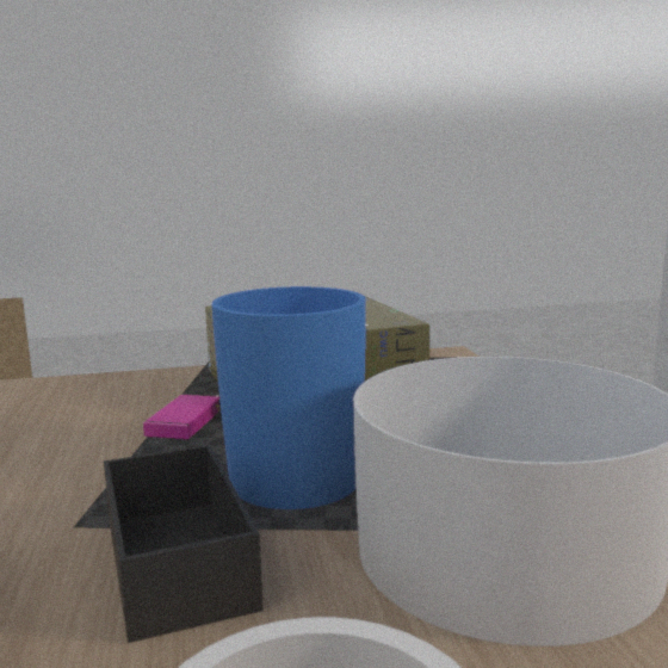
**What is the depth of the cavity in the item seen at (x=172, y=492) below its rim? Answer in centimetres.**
Roughly 2.9 cm

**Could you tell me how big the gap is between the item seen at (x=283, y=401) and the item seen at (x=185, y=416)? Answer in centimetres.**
Roughly 5.2 cm

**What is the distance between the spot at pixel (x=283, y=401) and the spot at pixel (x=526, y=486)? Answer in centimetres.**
Roughly 12.9 cm

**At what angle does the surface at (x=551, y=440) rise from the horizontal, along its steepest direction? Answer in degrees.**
Roughly 88°

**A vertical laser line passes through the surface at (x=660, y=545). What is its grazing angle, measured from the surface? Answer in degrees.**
Roughly 2°

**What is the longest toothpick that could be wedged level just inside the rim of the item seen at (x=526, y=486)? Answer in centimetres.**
Roughly 12.3 cm

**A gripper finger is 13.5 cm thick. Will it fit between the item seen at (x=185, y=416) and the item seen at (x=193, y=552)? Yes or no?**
No

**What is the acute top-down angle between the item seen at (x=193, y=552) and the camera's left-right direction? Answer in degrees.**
Roughly 69°

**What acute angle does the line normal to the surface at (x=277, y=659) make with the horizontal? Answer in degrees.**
Roughly 0°

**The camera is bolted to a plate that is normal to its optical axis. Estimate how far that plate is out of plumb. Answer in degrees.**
Roughly 14°

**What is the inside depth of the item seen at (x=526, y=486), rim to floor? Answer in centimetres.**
Roughly 6.2 cm

